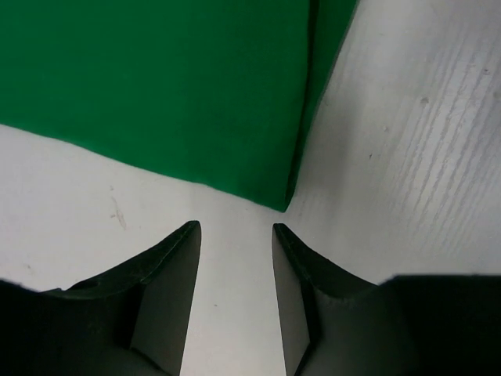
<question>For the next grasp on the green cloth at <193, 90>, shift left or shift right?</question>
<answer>I'd say left.</answer>
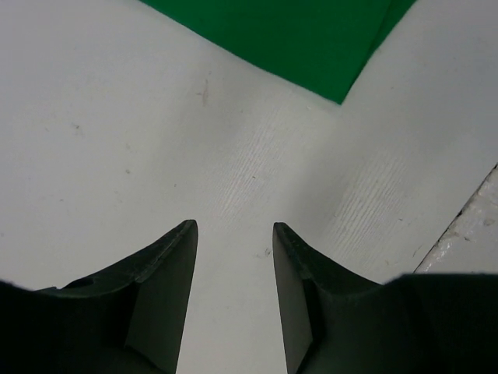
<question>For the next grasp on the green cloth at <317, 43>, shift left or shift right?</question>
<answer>I'd say right.</answer>
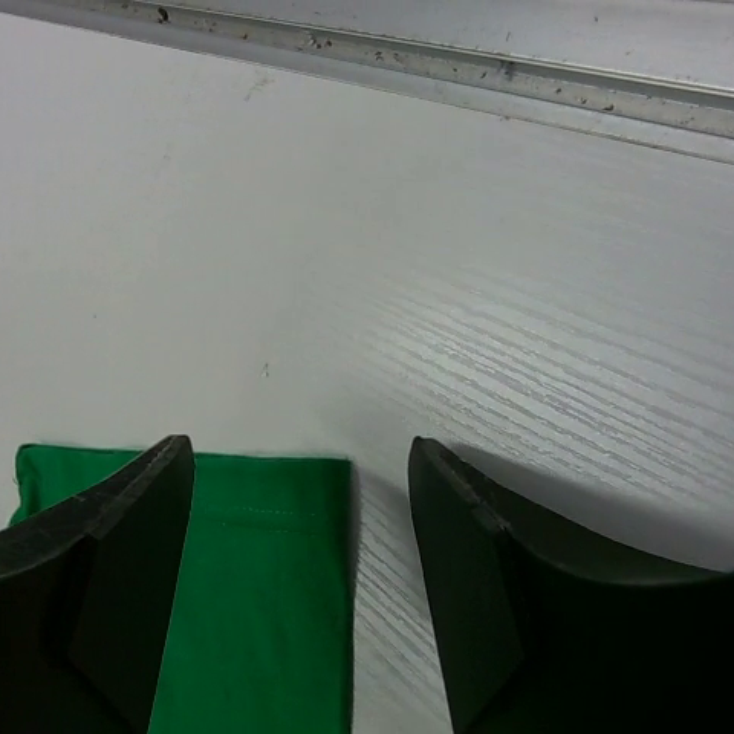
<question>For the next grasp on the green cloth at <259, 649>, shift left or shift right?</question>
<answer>I'd say left.</answer>
